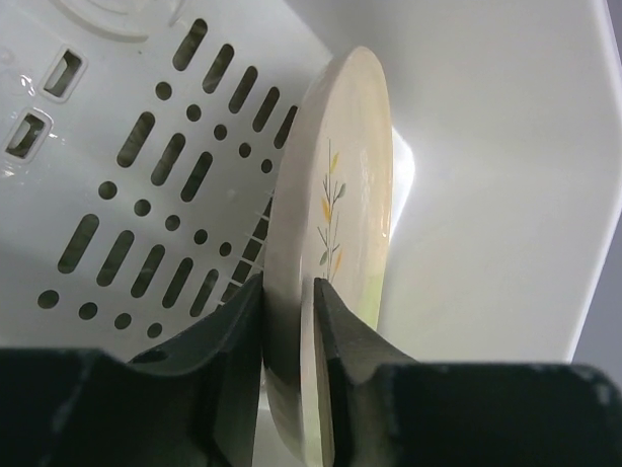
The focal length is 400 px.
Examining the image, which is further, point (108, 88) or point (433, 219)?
point (433, 219)

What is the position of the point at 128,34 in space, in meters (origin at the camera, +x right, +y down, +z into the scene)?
(-0.086, -0.093, 0.184)

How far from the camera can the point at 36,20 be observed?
162 millimetres

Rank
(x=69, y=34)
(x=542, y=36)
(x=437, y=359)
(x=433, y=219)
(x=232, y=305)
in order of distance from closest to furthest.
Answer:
(x=232, y=305) < (x=69, y=34) < (x=542, y=36) < (x=437, y=359) < (x=433, y=219)

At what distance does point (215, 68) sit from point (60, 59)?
74mm

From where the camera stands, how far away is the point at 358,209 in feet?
0.753

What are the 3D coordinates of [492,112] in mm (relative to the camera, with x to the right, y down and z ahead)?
(119, -79, 260)

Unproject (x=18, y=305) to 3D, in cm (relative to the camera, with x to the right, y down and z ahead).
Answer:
(-13.1, 3.2, 17.4)

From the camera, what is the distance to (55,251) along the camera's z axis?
7.09 inches

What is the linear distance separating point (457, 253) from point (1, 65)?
11.04 inches

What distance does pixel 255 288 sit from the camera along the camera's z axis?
0.424 feet

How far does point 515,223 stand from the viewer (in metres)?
0.271

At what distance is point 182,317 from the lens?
22.5 cm

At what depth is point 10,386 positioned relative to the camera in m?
0.033

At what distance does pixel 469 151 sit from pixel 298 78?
14.2 centimetres

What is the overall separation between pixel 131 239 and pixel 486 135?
24.2 centimetres

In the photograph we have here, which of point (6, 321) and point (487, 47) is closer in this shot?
point (6, 321)

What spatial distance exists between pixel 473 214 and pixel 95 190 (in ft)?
0.808

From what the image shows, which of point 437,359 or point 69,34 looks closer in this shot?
point 69,34

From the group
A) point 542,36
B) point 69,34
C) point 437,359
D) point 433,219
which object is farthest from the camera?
point 433,219

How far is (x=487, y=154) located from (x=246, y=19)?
0.190 meters

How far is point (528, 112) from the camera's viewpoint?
0.247 meters

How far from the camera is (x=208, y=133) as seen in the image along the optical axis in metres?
0.218
